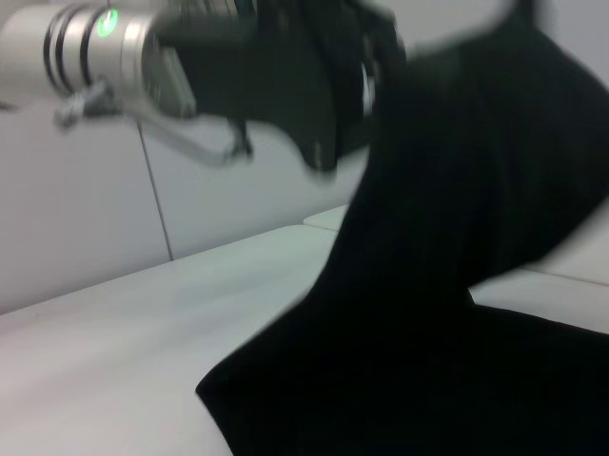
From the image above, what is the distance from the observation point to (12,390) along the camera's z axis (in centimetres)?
48.3

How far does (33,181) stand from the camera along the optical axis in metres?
0.719

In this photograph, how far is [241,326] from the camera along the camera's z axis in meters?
0.533

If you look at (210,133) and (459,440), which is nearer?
(459,440)

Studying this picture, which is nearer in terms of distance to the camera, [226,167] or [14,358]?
[14,358]

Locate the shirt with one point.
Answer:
[428,286]

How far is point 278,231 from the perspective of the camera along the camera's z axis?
868 millimetres

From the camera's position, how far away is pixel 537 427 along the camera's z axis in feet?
1.048

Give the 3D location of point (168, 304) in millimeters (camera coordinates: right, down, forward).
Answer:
(-153, 82, 627)

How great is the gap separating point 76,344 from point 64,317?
9.5 centimetres

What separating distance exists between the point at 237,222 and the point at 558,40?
0.703 m

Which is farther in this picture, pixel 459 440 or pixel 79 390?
pixel 79 390

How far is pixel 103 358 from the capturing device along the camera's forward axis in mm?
516

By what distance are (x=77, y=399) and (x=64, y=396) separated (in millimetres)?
15

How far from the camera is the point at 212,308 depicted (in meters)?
0.591

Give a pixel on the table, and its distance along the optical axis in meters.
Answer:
(115, 361), 0.507 meters

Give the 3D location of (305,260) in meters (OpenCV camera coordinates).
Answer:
(-0.005, 0.038, 0.697)

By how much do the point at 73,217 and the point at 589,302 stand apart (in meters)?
0.605

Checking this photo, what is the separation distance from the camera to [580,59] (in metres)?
1.065
